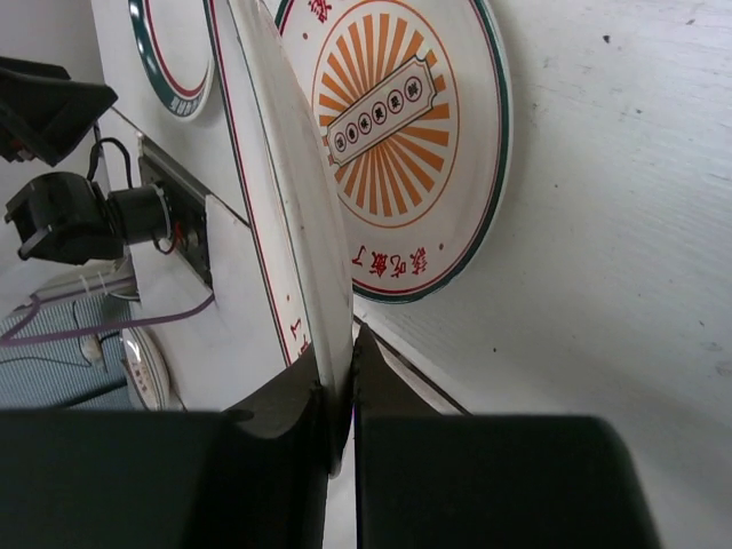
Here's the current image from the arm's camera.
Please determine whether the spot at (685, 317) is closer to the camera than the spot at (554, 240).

yes

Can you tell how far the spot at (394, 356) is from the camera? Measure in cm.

approximately 28.8 cm

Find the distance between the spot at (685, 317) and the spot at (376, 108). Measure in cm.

approximately 16.9 cm

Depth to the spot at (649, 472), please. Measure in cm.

approximately 18.0 cm

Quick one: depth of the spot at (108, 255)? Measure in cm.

approximately 47.5 cm

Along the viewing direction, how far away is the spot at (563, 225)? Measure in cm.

approximately 17.9 cm

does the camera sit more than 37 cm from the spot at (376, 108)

no

